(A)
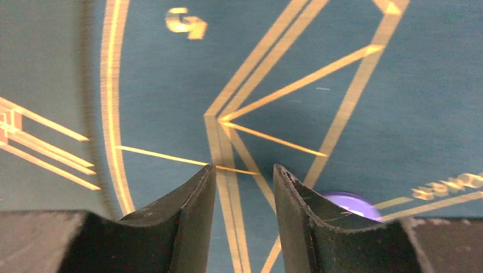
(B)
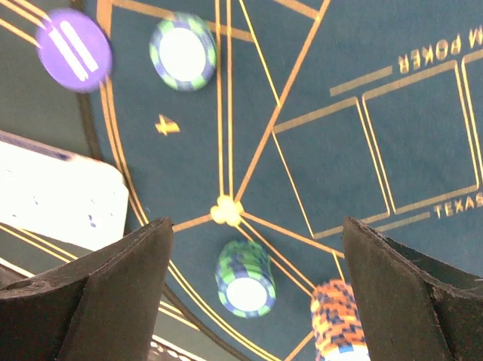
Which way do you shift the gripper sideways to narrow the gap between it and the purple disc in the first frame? Right.
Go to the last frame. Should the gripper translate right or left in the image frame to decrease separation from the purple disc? Left.
